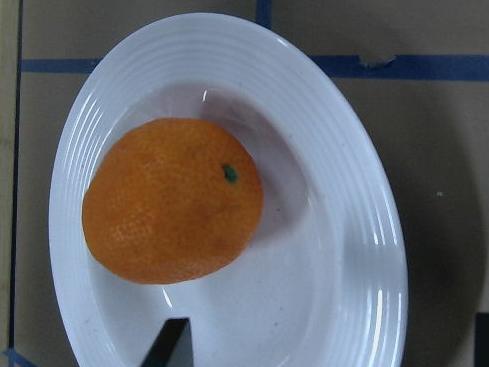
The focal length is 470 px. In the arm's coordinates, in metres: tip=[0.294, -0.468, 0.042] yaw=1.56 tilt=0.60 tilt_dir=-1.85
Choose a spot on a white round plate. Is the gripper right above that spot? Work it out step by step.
White round plate: pixel (304, 318)
Where the gripper would land: (349, 314)
Offset right in the picture ≈ -0.033 m
Offset up in the picture ≈ -0.010 m
Picture right, in the arm's axes = (cos(yaw), sin(yaw)) = (cos(1.56), sin(1.56)) = (0.011, 1.000)
Picture up, in the arm's axes = (-sin(yaw), cos(yaw)) = (-1.000, 0.011)
Move = offset right × picture right + offset up × picture up = -0.033 × (0.011, 1.000) + (-0.010) × (-1.000, 0.011) = (0.010, -0.033) m
Goal = tip + move = (0.294, -0.468) + (0.010, -0.033) = (0.304, -0.501) m
Length of the move = √(0.010² + (-0.033)²) = 0.034 m
Lined up (within 0.02 m)? 0.034 ≥ 0.02, so no
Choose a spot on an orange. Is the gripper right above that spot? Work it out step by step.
Orange: pixel (172, 202)
Where the gripper would land: (349, 314)
Offset right in the picture ≈ -0.054 m
Offset up in the picture ≈ 0.043 m
Picture right, in the arm's axes = (cos(yaw), sin(yaw)) = (cos(1.56), sin(1.56)) = (0.011, 1.000)
Picture up, in the arm's axes = (-sin(yaw), cos(yaw)) = (-1.000, 0.011)
Move = offset right × picture right + offset up × picture up = -0.054 × (0.011, 1.000) + 0.043 × (-1.000, 0.011) = (-0.044, -0.054) m
Goal = tip + move = (0.294, -0.468) + (-0.044, -0.054) = (0.250, -0.522) m
Length of the move = √((-0.044)² + (-0.054)²) = 0.070 m
Lined up (within 0.02 m)? 0.070 ≥ 0.02, so no
